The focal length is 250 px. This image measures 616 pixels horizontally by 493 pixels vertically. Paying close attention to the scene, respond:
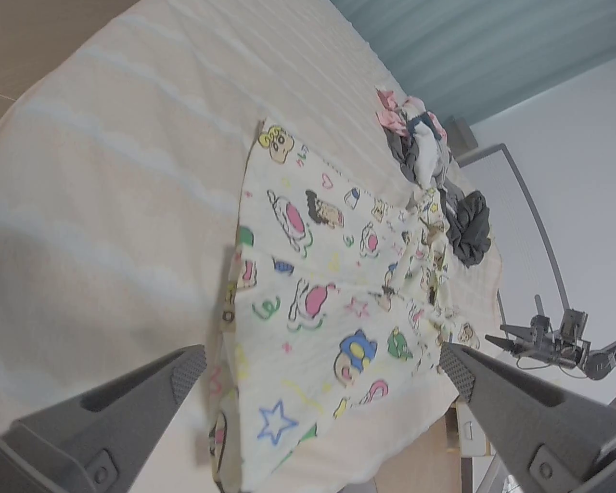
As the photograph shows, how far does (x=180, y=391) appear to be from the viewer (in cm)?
7.8

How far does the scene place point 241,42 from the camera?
0.907 feet

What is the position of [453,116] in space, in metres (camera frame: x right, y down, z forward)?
(1.221, -1.086, 1.736)

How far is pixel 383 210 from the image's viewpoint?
0.405m

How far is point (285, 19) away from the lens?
0.404 m

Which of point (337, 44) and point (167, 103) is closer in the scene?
point (167, 103)

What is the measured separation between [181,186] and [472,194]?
1.009m

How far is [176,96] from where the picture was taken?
186 millimetres

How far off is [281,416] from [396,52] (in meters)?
1.760

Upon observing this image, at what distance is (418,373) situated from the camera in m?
0.335

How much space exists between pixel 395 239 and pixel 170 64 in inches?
14.52

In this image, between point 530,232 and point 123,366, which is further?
point 530,232

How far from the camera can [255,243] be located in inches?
7.89

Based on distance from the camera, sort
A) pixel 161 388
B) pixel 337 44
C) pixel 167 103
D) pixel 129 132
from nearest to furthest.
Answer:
1. pixel 161 388
2. pixel 129 132
3. pixel 167 103
4. pixel 337 44

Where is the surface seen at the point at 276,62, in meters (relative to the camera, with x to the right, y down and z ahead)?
(-0.051, -0.280, 0.323)

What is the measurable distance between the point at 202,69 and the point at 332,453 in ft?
1.281

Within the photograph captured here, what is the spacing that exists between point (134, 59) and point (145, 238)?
0.169 metres

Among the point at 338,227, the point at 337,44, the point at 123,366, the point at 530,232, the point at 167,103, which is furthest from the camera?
the point at 530,232

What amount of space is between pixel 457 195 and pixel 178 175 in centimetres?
96.0

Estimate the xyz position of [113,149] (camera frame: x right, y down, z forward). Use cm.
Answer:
(-13.4, -6.3, 13.8)

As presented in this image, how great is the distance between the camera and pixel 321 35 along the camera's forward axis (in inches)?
20.28

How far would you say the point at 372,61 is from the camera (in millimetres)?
852
